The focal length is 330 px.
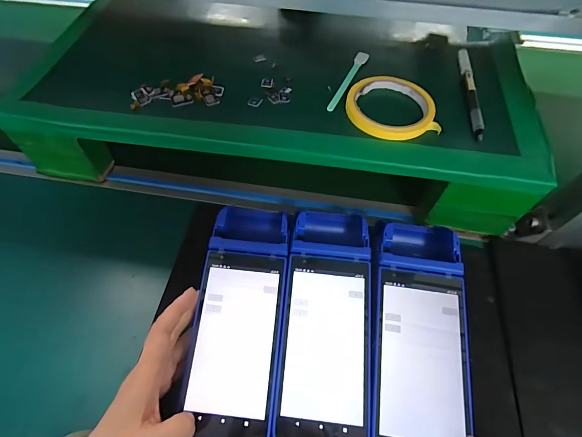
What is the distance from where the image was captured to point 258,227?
1.206 ft

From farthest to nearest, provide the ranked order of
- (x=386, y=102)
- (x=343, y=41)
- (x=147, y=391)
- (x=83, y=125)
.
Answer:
1. (x=343, y=41)
2. (x=386, y=102)
3. (x=83, y=125)
4. (x=147, y=391)

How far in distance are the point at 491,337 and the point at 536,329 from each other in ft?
0.148

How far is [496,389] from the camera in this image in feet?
1.032

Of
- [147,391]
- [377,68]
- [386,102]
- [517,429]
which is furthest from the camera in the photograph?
[377,68]

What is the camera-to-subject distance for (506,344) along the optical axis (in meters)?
0.334

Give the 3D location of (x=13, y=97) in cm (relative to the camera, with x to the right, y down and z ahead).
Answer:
(-30.3, -13.2, 35.0)

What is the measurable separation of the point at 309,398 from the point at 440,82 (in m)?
0.369

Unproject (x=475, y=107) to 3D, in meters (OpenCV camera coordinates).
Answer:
(0.198, -0.119, 0.369)

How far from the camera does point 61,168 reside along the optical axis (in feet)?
1.307

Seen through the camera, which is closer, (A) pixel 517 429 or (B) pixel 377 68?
(A) pixel 517 429

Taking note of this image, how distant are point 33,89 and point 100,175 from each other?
0.376 feet

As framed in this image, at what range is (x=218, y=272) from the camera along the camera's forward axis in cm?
32.0

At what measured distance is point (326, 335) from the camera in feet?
1.023

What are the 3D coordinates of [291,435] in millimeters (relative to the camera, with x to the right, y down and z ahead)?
(0, 177, 267)

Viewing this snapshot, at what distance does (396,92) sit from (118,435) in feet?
1.346

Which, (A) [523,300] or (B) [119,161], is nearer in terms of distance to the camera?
(A) [523,300]

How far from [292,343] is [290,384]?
0.033m

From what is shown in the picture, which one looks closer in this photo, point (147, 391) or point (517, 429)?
point (147, 391)

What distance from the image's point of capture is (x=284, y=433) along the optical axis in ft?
0.876

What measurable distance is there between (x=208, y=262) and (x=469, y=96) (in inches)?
13.19

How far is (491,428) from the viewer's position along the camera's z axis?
298 millimetres

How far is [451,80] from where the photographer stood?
0.399 m
